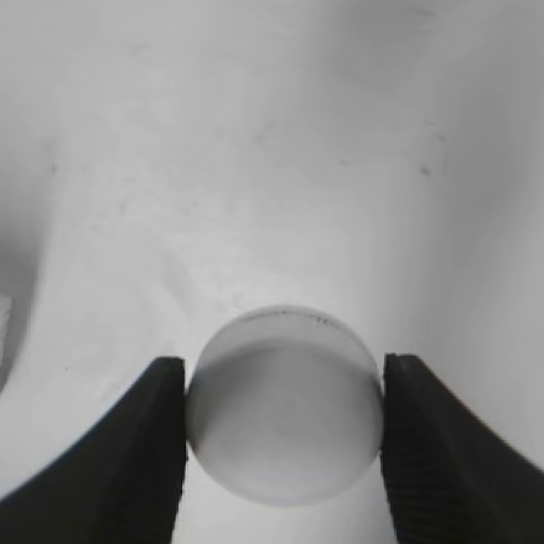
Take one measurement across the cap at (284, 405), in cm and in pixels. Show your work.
Real size ≈ 4.0 cm
Opposite edges: (284, 306), (284, 506)
Apparent size = 506 - 306 = 200 px
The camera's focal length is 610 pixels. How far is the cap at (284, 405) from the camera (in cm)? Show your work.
Distance = focal length * real size / apparent size = 610 * 4.0 / 200 = 12.2 cm
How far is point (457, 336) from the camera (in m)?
0.275
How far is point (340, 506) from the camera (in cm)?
29.6
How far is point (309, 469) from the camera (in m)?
0.121
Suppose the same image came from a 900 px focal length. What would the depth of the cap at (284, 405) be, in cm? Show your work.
Distance = focal length * real size / apparent size = 900 * 4.0 / 200 = 18.0 cm
